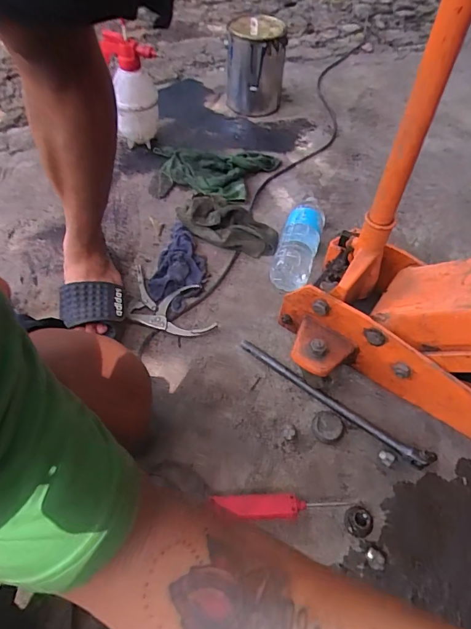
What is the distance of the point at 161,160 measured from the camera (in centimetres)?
108.4

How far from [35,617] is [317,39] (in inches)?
75.01

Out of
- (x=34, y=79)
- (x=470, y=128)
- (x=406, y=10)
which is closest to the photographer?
(x=34, y=79)

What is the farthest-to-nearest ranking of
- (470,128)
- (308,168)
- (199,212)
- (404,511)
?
(470,128), (308,168), (199,212), (404,511)

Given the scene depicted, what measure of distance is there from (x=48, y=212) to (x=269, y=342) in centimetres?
59.3

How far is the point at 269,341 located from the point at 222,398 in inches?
5.67

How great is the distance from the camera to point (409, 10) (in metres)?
1.824

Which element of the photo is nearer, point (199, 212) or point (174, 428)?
point (174, 428)

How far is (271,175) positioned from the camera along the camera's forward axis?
3.456 ft

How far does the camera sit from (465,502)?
0.630m

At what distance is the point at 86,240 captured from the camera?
0.733 meters

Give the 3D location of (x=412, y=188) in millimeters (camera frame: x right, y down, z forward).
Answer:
(436, -312, 1021)

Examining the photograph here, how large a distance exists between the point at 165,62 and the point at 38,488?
61.97 inches

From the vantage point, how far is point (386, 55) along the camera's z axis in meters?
1.534

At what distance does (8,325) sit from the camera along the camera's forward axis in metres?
0.209

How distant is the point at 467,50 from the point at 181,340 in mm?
1572

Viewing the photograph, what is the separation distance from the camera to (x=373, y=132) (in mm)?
1184

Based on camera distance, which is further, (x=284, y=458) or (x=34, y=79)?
(x=284, y=458)

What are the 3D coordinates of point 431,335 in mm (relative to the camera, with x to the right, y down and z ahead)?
(284, 30, 599)

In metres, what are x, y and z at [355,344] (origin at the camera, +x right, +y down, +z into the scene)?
(0.196, 0.049, 0.676)

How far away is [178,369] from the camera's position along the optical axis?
737mm

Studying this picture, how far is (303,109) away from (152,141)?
47.5 cm

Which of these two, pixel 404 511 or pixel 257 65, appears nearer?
pixel 404 511
